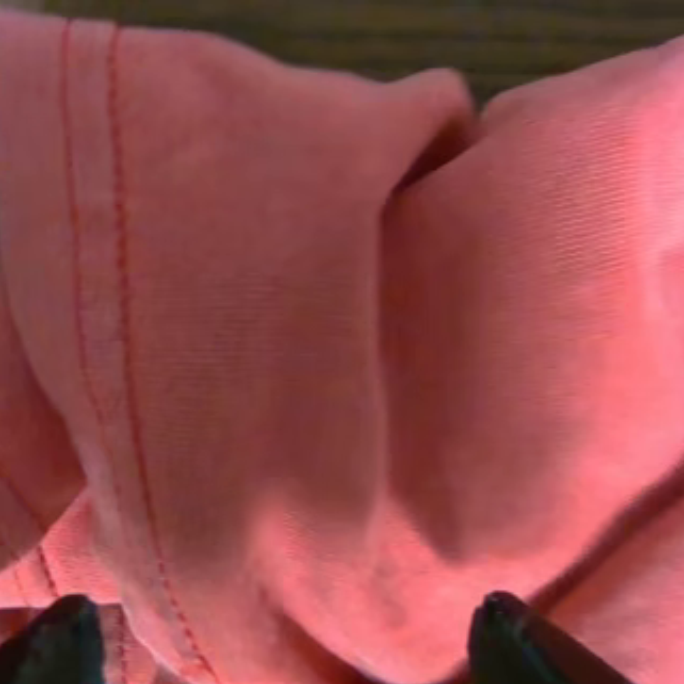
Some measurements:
### do i go right to grab the red cloth @ (380, 352)?
Yes.

### In the camera on the hand, the red cloth @ (380, 352) is how much up or down from the gripper center line (millimeters)? A rough figure will do. Reply in plain English.
Nudge it 32 mm up.

### What's the along-axis gap between the gripper tips and the red cloth @ (380, 352) (millimeters)? A rough figure will do. Reply in plain English.
Around 22 mm to go.

